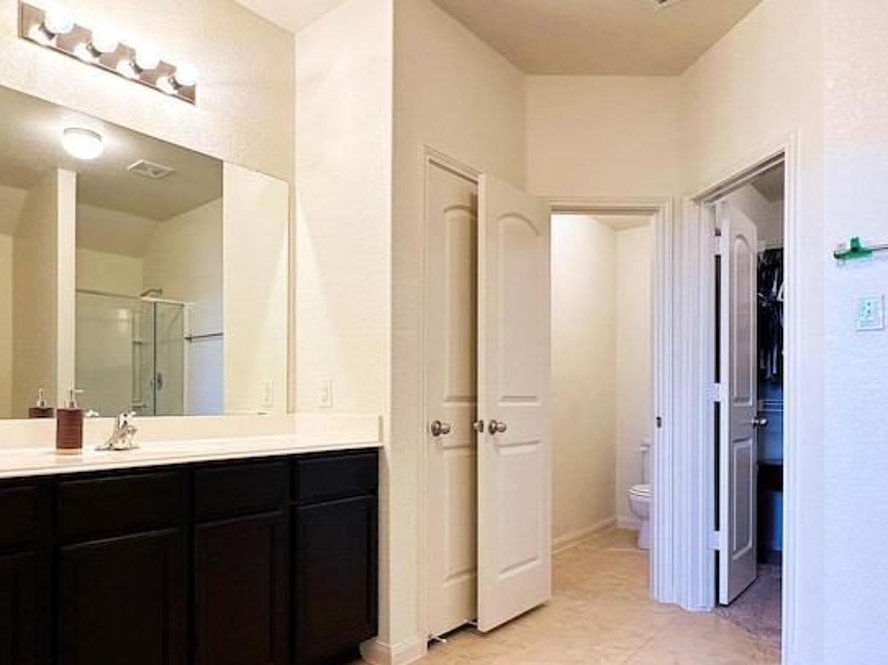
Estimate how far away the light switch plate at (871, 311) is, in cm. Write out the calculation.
Edge pixels: (869, 296), (869, 331)
Physical size ≈ 12.0 cm
Size in pixels = 331 − 296 = 35 px
Focal length ≈ 630 px
Depth = focal length × physical size / size in pixels = 630 × 12.0 / 35 = 216.0 cm
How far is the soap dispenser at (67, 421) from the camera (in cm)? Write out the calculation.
Edge pixels: (72, 388), (72, 454)
Physical size ≈ 20.3 cm
Size in pixels = 454 − 388 = 66 px
Depth = focal length × physical size / size in pixels = 630 × 20.3 / 66 = 193.8 cm
